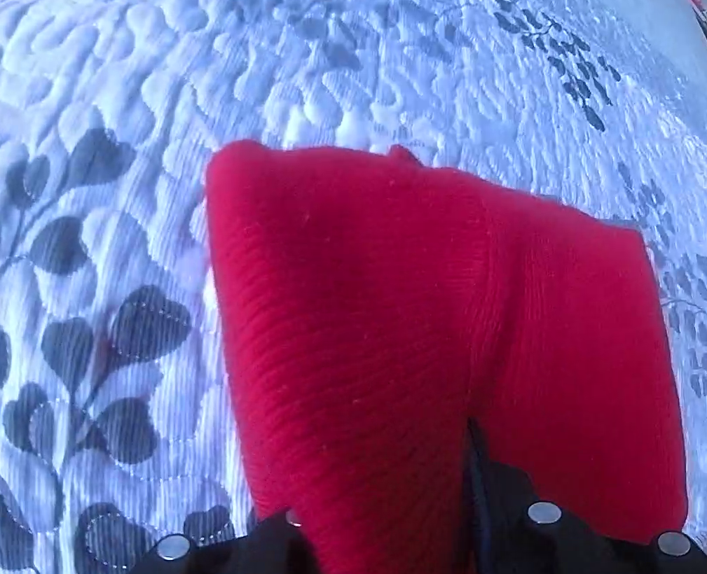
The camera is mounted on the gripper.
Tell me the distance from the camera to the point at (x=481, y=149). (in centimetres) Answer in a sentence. The estimated depth of the point at (x=481, y=149) from the camera is 22.8cm.
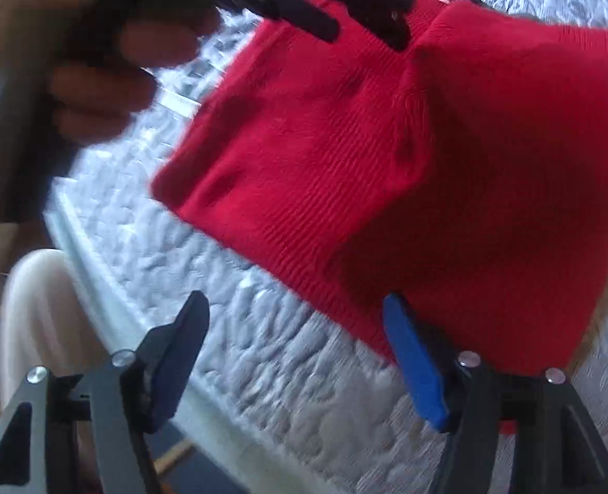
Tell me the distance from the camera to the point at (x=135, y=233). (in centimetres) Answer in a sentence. The estimated depth of the point at (x=135, y=233) from the camera is 24.0cm.
